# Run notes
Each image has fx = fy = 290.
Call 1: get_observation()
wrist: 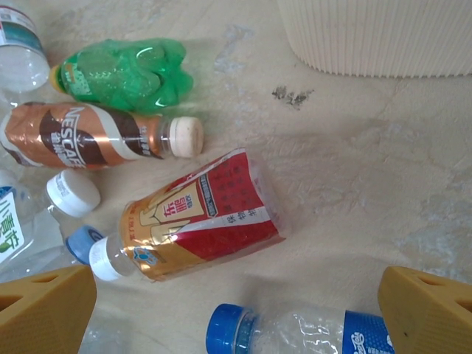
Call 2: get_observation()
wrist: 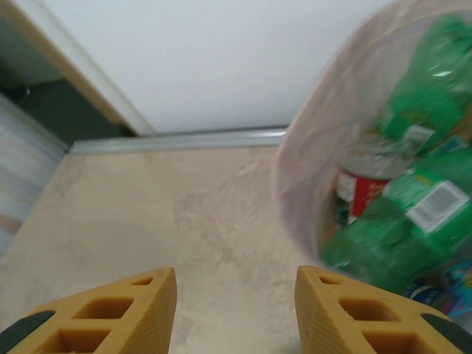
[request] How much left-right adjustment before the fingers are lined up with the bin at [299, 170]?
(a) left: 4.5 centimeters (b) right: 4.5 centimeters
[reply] b
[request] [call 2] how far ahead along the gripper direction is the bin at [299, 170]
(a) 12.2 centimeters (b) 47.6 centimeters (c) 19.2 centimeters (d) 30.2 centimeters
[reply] a
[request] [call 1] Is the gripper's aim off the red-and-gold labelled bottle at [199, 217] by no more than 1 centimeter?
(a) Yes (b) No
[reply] b
